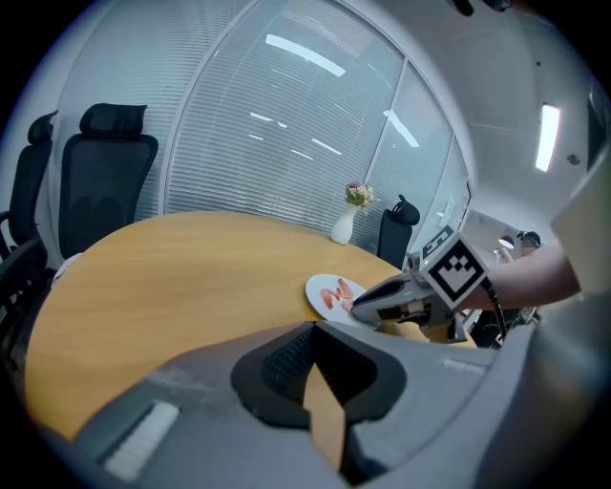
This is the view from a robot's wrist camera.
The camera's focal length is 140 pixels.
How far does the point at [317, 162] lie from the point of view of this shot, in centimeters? 72.3
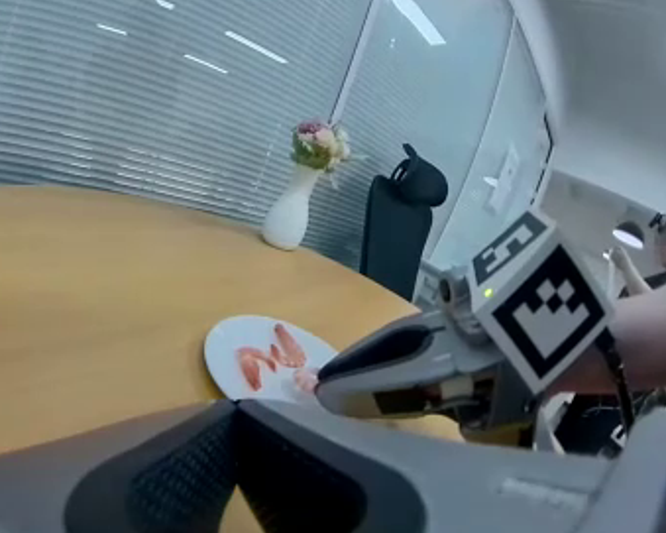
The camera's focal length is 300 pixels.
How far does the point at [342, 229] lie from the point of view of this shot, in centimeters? 115.7
